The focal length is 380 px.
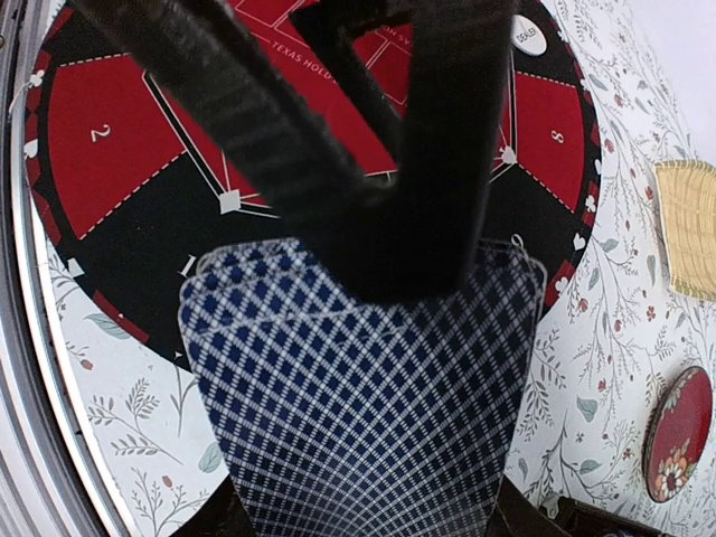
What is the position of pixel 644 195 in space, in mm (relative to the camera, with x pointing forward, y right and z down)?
(315, 296, -73)

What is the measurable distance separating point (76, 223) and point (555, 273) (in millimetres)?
336

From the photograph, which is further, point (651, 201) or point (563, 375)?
point (651, 201)

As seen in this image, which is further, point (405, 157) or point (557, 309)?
point (557, 309)

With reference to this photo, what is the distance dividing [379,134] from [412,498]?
10.1 centimetres

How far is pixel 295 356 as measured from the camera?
0.053 meters

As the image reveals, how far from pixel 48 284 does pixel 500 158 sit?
0.325m

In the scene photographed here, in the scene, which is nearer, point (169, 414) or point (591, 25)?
point (169, 414)

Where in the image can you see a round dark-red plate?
[677, 437]

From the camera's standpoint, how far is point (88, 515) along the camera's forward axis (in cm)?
17.5

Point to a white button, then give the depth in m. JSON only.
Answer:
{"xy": [530, 36], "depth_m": 0.290}

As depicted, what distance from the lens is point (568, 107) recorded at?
293 mm

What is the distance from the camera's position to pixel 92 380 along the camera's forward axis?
186 millimetres

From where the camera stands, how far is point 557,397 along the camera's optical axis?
263mm

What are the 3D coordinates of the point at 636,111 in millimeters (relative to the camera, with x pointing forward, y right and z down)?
(330, 314, -176)

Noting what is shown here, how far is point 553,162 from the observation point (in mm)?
280

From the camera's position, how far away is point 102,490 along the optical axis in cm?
18.0

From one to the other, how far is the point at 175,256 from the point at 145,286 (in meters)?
0.025

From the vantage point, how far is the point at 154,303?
0.652 ft
